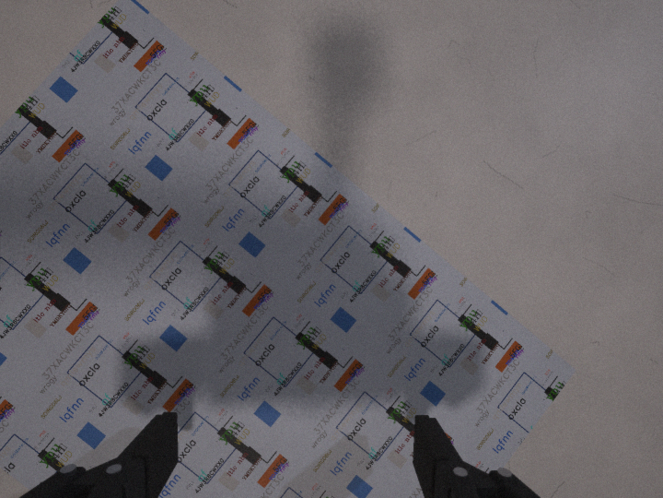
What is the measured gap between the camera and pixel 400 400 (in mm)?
197

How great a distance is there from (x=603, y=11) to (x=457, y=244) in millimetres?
150

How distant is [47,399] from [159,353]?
5.5 centimetres

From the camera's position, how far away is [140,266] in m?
0.191

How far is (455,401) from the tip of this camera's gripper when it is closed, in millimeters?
83

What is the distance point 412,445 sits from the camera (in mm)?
197

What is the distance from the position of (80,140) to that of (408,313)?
0.182m

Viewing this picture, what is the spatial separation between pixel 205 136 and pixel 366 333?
0.415 feet

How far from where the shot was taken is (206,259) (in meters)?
0.193

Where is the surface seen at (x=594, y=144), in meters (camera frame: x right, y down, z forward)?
(0.140, -0.056, 0.209)

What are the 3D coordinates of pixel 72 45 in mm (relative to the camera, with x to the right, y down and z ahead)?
(-126, -99, 192)

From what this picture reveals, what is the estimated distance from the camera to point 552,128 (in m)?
0.208

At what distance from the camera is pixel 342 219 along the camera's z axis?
0.198 m

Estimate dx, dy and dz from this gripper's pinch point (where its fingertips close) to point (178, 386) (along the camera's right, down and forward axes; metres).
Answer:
(-0.059, -0.016, 0.018)

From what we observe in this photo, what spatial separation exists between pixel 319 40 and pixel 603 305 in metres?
0.202

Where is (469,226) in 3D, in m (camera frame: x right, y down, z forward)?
(0.071, -0.012, 0.203)

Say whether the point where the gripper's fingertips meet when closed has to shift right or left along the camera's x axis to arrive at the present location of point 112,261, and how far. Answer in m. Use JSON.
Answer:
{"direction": "left", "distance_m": 0.090}

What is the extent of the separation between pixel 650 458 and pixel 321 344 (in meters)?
0.183

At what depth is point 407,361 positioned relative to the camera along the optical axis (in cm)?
19.8

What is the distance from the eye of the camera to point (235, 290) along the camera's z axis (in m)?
0.193

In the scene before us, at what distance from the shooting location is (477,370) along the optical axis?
0.201 meters
